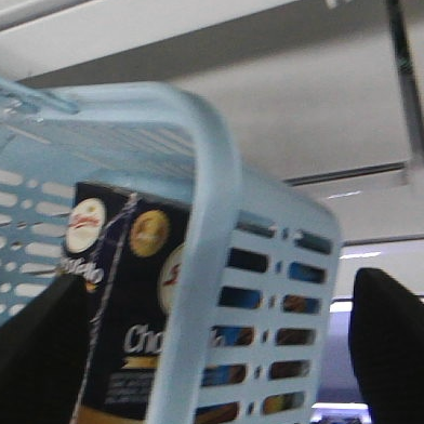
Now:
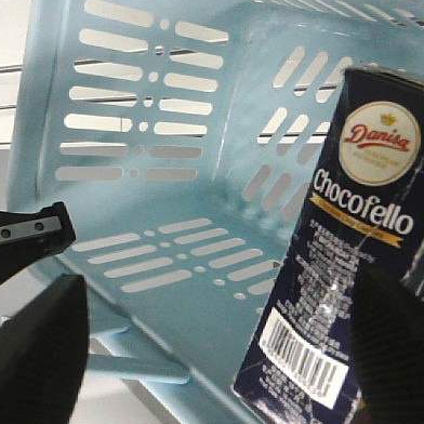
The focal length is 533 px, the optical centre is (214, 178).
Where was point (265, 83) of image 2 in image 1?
hidden
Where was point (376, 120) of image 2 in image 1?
[86, 210]
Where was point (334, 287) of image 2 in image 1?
hidden
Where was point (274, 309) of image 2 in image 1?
hidden
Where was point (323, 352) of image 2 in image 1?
hidden
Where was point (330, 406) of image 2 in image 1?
out of view
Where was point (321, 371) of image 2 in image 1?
hidden
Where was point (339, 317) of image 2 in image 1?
hidden
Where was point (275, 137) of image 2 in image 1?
hidden
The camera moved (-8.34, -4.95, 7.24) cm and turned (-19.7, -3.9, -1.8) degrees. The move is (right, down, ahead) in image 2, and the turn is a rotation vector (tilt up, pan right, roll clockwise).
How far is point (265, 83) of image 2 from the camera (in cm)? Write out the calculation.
Match in image 1: hidden, so can't triangulate
Depth: about 36.0 cm
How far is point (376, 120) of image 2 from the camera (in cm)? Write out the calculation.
Match in image 1: (86, 210)
Lens distortion: small
Corrected for the turn = (86, 210) rotated by (19.7, 3.9, 1.8) degrees = (122, 20)
Parallax in x = 122 - 376 = -254 px
Pixels from centre = 122 - 214 = -92 px
Depth = (focal length * move right - pixels from centre * move ahead) / parallax = (533 * (-8.34) - (-92) * 7.24) / (-254) = (-4445.22 - (-666.08)) / (-254) = -3779.14 / (-254) = 14.9 cm
